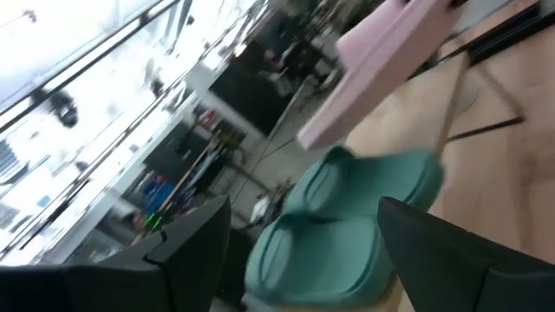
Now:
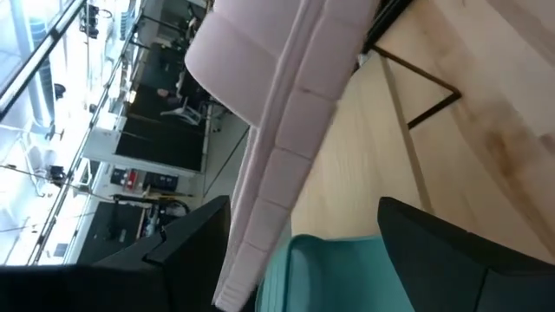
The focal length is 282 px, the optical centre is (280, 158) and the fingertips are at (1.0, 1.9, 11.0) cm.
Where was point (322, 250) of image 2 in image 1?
[353, 164]
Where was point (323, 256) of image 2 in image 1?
[353, 168]
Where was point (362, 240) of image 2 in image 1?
[390, 157]
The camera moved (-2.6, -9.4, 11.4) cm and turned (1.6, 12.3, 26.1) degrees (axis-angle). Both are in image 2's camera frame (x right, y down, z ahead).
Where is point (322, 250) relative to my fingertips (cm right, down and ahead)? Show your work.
In image 1: (353, 164)
Lens distortion: small
Corrected for the turn = (353, 164) rotated by (-1.6, -12.3, -26.1) degrees = (290, 153)
Shift in y = 153 - 250 = -97 px
Pixels from centre = 153 - 158 = -5 px
Depth = (focal length * move down - pixels from centre * move ahead) / shift = (282 * (-9.4) - (-5) * 11.4) / (-97) = (-2650.8 - (-57)) / (-97) = -2593.8 / (-97) = 26.7 cm
Right of the camera = (x - centre x) * depth / focal length = (322 - 280) * 26.7 / 282 = 4.0 cm
Down from the camera = (y - centre y) * depth / focal length = (250 - 158) * 26.7 / 282 = 8.7 cm
From the fingertips = (right, down, depth) - fingertips = (4.0, 8.7, 26.7) - (1.0, 1.9, 11.0) = (3.0, 6.8, 15.7) cm
Between the fingers? no
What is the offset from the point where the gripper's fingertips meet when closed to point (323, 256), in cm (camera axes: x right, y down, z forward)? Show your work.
In image 1: (353, 168)
Lens distortion: small
Corrected for the turn = (353, 168) rotated by (-1.6, -12.3, -26.1) degrees = (292, 156)
Shift in y = 156 - 256 = -100 px
Pixels from centre = 156 - 158 = -2 px
Depth = (focal length * move down - pixels from centre * move ahead) / shift = (282 * (-9.4) - (-2) * 11.4) / (-100) = (-2650.8 - (-22.8)) / (-100) = -2628 / (-100) = 26.3 cm
Right of the camera = (x - centre x) * depth / focal length = (323 - 280) * 26.3 / 282 = 4.0 cm
Down from the camera = (y - centre y) * depth / focal length = (256 - 158) * 26.3 / 282 = 9.1 cm
From the fingertips = (right, down, depth) - fingertips = (4.0, 9.1, 26.3) - (1.0, 1.9, 11.0) = (3.0, 7.2, 15.3) cm
Between the fingers? no
